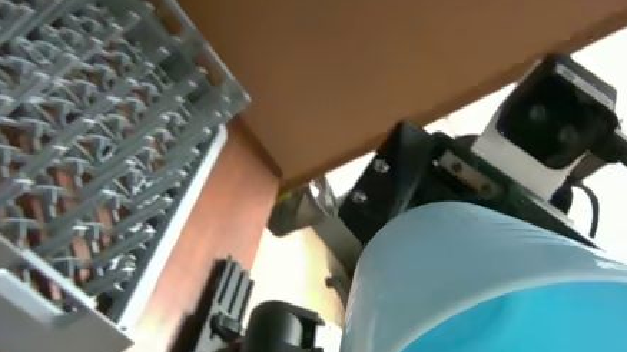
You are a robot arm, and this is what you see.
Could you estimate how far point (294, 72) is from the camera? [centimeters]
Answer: 88.4
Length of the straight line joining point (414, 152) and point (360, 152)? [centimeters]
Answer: 71.2
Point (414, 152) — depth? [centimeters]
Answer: 22.9
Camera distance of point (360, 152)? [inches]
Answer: 37.0
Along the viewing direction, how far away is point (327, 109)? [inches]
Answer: 35.8
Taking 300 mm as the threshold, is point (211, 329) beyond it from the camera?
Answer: Yes
